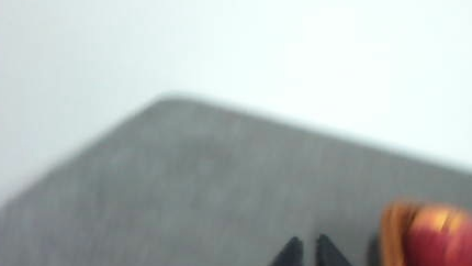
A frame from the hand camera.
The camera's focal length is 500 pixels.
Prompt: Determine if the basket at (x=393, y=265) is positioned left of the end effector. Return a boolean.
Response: false

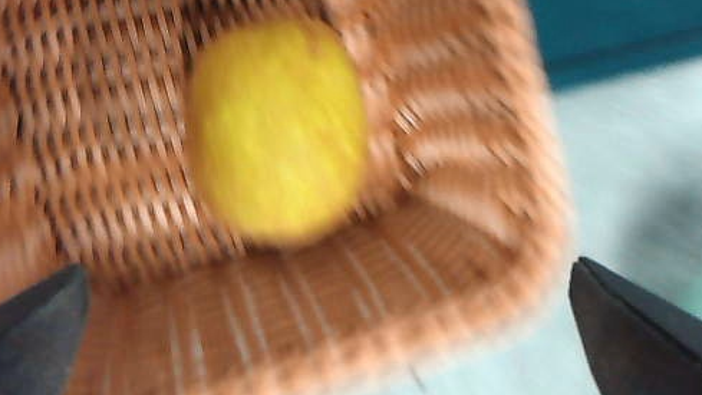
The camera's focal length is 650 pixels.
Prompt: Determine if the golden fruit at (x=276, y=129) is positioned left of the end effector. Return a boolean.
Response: true

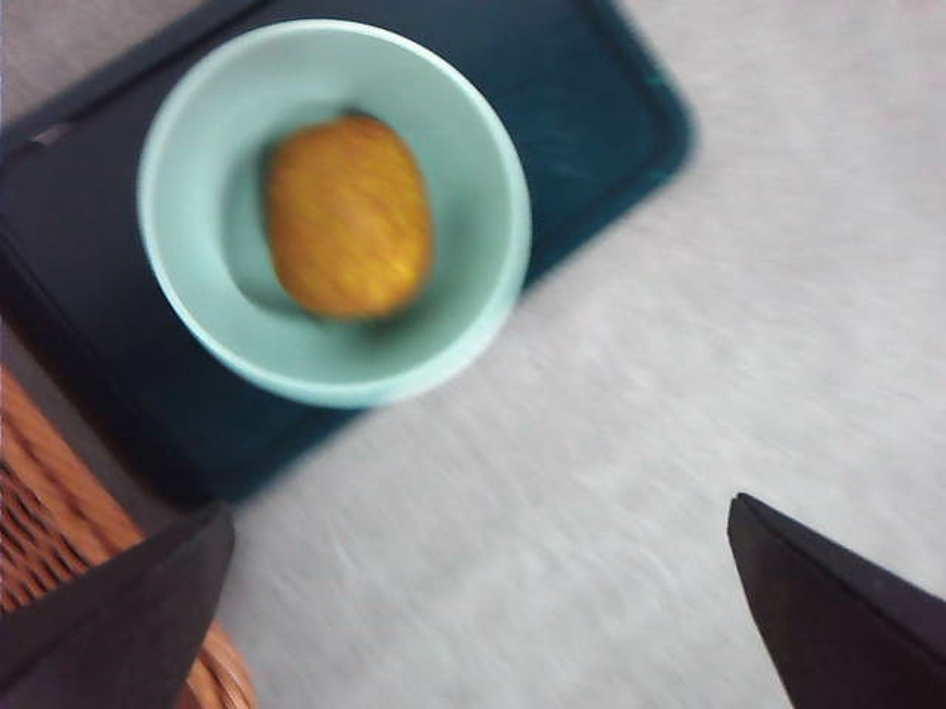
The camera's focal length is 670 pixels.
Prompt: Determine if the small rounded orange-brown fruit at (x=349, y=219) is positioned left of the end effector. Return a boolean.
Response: true

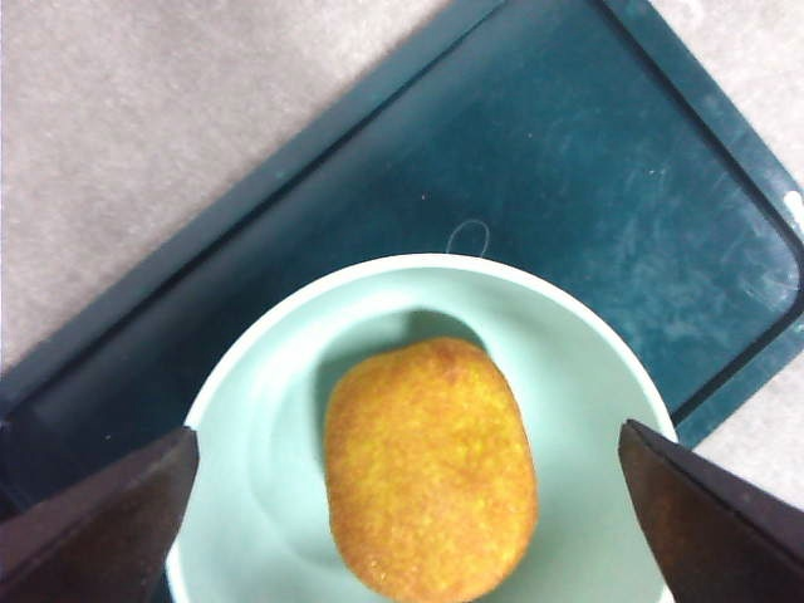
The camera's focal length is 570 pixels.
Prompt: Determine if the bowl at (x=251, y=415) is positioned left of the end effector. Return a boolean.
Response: true

